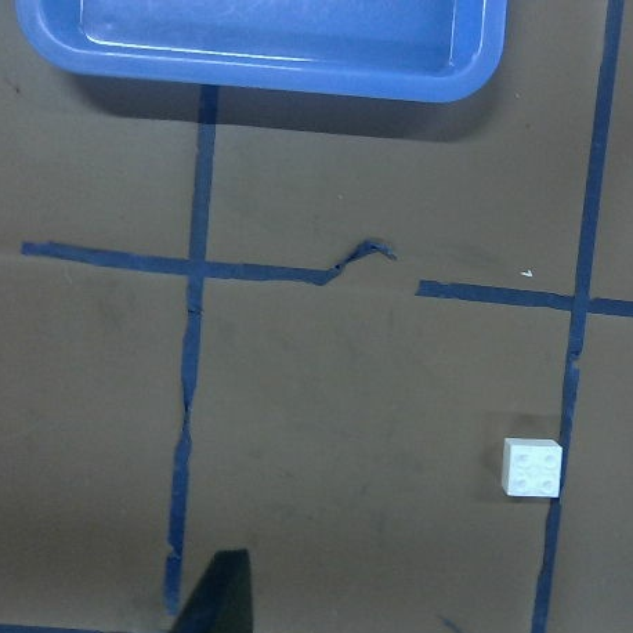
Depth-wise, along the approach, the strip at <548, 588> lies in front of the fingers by 24.6cm.
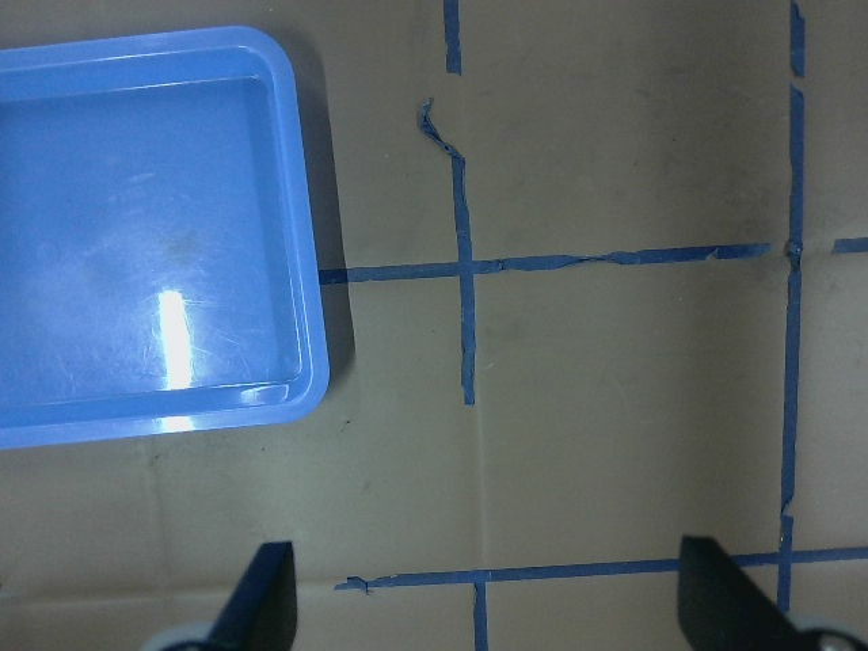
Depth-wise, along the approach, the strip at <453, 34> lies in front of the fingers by 29.1cm.
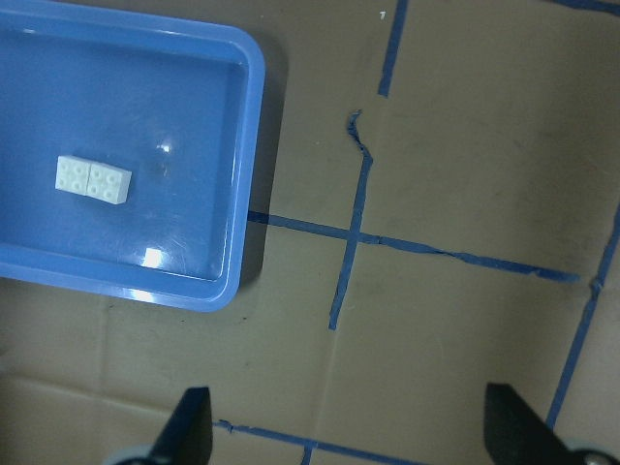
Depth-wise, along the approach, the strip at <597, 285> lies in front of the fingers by 26.5cm.
